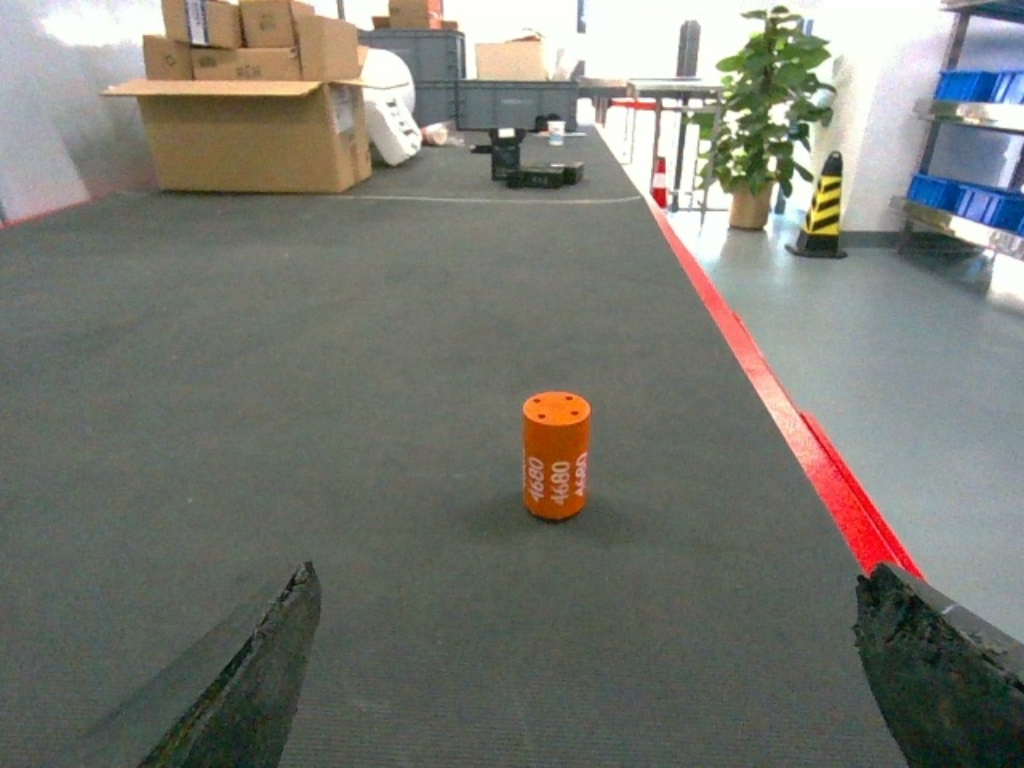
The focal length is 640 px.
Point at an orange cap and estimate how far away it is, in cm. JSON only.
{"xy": [556, 455], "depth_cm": 41.5}
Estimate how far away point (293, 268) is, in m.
0.994
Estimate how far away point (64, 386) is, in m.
0.631
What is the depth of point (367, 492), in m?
0.473
